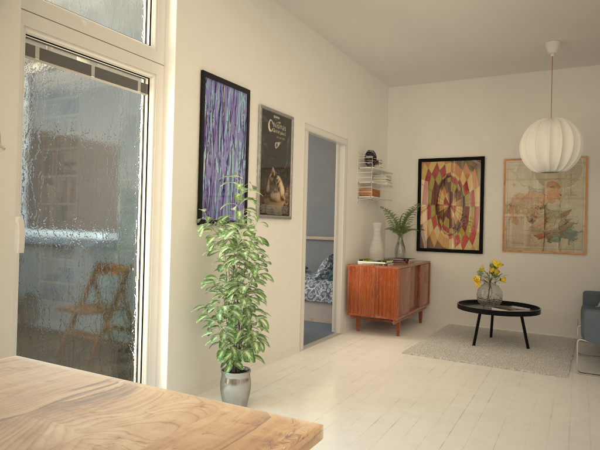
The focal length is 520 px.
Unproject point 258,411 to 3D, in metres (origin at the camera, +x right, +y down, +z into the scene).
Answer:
(-0.08, 0.36, 1.00)

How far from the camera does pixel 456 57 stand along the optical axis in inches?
212

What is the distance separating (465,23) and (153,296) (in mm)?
3453

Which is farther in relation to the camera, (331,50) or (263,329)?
(331,50)

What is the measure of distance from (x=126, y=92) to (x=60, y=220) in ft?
2.76

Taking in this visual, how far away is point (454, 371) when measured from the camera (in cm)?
409

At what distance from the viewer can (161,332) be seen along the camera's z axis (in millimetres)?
3153

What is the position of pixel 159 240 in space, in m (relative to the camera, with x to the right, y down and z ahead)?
(-0.86, 0.12, 3.16)

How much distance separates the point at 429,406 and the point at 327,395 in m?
0.65

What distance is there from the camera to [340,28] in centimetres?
468

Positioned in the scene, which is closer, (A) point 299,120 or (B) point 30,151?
(B) point 30,151

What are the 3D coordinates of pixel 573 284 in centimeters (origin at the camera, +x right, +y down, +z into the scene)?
(295, 68, 559)

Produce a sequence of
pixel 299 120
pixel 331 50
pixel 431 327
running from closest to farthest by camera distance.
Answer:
pixel 299 120, pixel 331 50, pixel 431 327

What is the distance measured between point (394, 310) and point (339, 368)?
50.8 inches

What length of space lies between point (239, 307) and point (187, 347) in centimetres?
58

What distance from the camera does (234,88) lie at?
3.65 meters

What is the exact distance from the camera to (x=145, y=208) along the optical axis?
3.10 meters

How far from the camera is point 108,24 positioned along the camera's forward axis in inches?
112

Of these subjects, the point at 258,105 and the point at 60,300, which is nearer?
the point at 60,300

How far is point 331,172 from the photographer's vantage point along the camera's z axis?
6.97 meters

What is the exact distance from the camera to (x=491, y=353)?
15.1 ft

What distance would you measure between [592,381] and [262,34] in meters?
3.63

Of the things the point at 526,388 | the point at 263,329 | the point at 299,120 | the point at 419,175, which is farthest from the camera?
the point at 419,175
